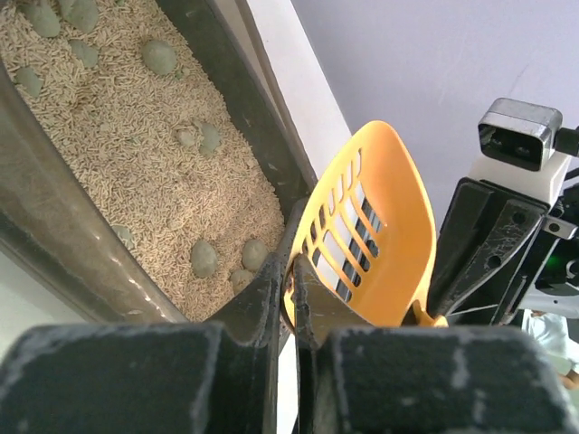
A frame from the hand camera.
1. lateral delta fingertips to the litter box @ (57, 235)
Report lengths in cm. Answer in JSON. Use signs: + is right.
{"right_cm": -12}
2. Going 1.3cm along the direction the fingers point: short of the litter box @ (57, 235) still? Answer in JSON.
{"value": true}
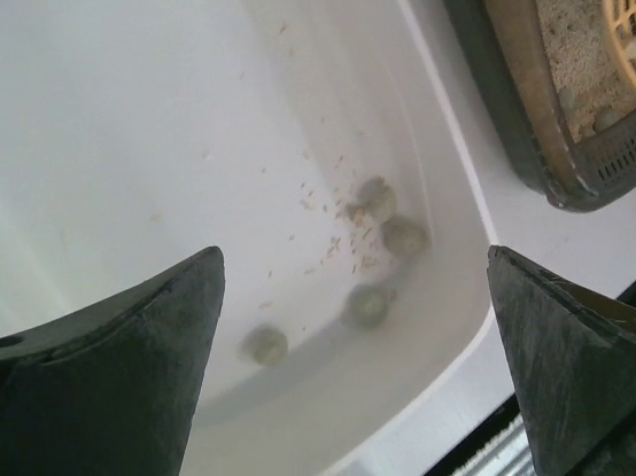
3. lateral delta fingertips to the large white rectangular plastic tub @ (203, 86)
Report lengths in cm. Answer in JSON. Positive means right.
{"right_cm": -12}
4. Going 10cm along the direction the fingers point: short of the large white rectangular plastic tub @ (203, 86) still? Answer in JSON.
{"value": true}
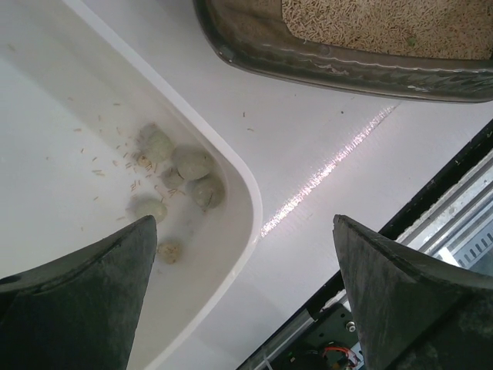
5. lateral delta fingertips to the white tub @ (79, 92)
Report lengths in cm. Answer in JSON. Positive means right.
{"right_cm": -16}
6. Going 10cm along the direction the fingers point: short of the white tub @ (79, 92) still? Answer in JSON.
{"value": true}
